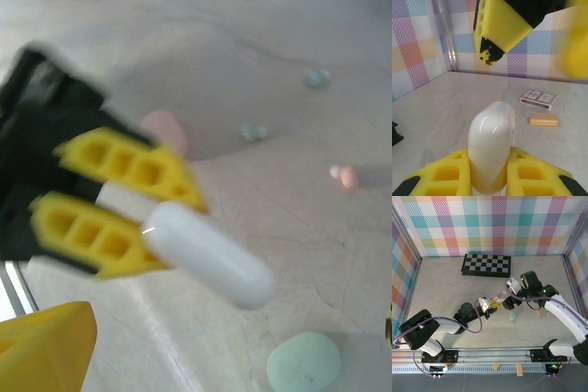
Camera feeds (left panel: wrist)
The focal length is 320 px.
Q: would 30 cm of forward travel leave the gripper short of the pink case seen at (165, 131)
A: no
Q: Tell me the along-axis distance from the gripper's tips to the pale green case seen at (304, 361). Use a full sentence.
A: The fingertips would draw even with the pale green case seen at (304, 361) after a forward move of 9.7 cm.
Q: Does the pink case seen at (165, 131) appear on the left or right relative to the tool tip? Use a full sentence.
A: The pink case seen at (165, 131) is positioned to the gripper's left.
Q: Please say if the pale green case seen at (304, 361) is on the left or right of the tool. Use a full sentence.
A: With respect to the fingers, the pale green case seen at (304, 361) is located on the right.
